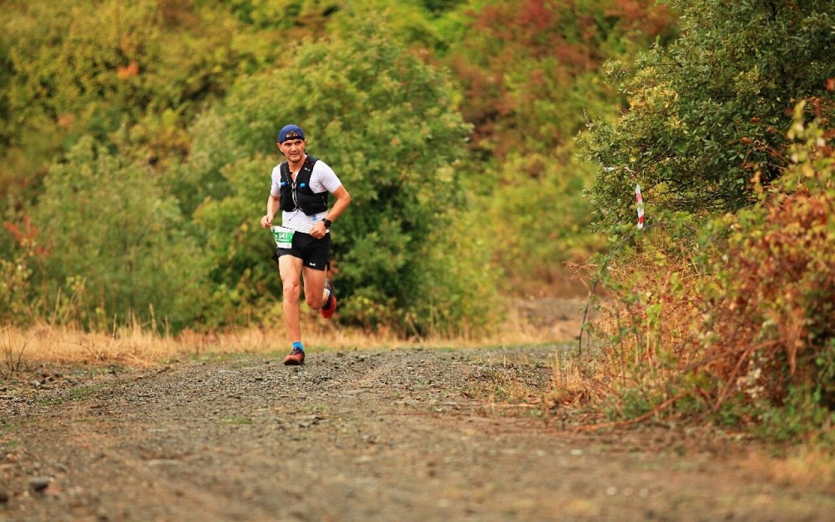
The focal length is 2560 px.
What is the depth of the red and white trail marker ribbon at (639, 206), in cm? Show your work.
Edge pixels: (638, 183), (640, 229)
Actual size ≈ 33.4 cm
Apparent size = √((640 − 638)² + (229 − 183)²) = 46 px
Distance from the camera = focal length × actual size / apparent size = 2560 × 33.4 / 46 = 1858.8 cm
